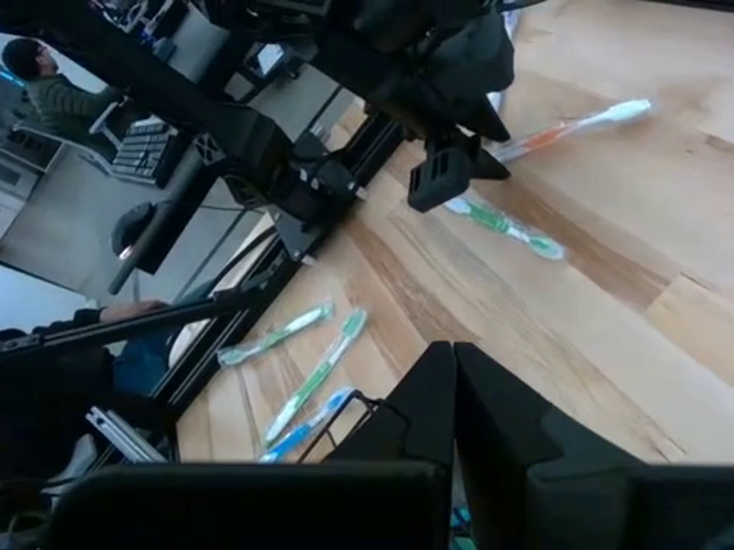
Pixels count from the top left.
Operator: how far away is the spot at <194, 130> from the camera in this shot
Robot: Its depth is about 52.5 cm.
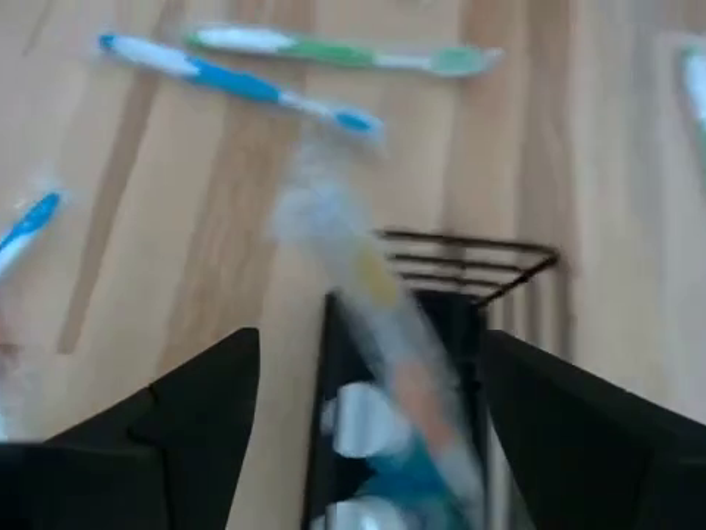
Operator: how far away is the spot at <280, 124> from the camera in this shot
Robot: Its depth is about 28.2 cm.
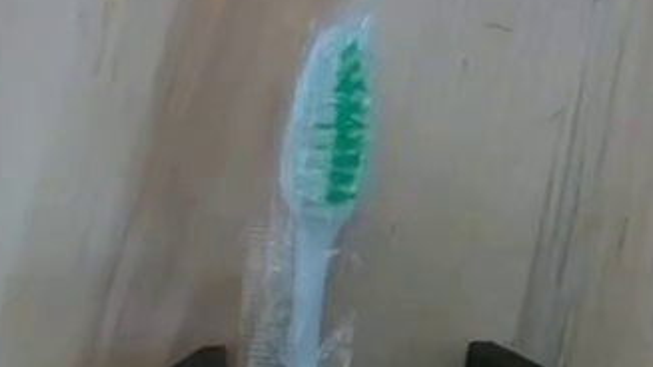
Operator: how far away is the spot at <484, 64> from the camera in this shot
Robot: Its depth is about 10.6 cm.
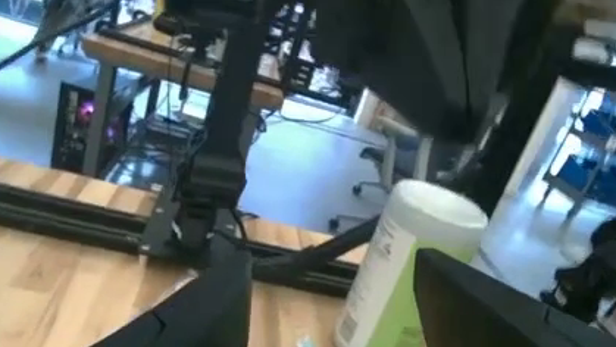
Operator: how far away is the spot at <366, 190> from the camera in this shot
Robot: Its depth is about 366.8 cm.
